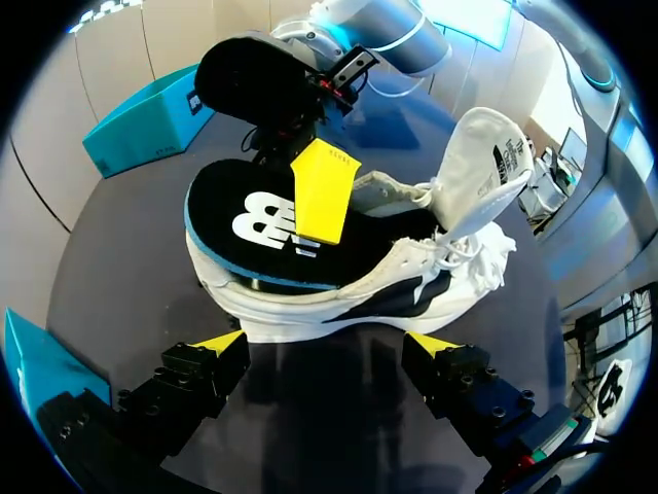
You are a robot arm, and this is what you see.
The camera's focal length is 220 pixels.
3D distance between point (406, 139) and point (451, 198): 0.30 m
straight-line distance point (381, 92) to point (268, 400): 0.72 m
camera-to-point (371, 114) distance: 0.40 m
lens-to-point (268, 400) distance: 0.15 m
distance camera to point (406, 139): 0.35 m
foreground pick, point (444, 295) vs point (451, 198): Point (451, 198)
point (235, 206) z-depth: 0.08 m
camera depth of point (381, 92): 0.50 m
